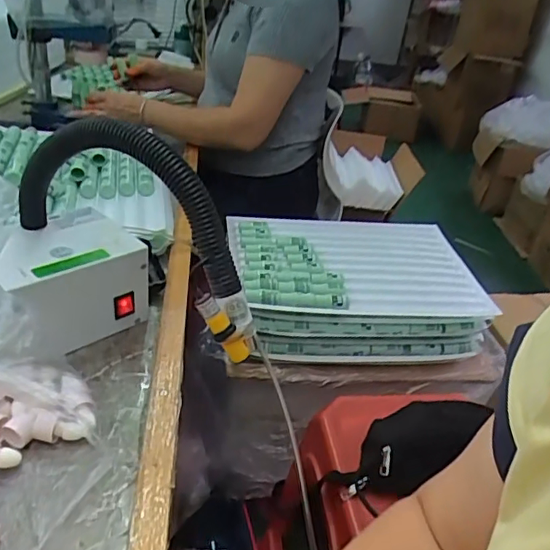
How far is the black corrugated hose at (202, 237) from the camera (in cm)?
51.1
